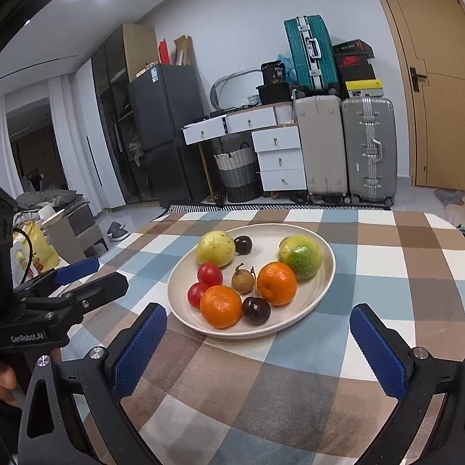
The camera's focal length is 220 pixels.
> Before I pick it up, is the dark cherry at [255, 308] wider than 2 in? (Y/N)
N
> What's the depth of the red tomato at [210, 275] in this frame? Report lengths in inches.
about 9.7 in
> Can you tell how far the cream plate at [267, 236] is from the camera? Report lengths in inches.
about 12.9 in
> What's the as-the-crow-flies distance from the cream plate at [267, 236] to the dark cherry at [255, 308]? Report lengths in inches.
about 5.9 in
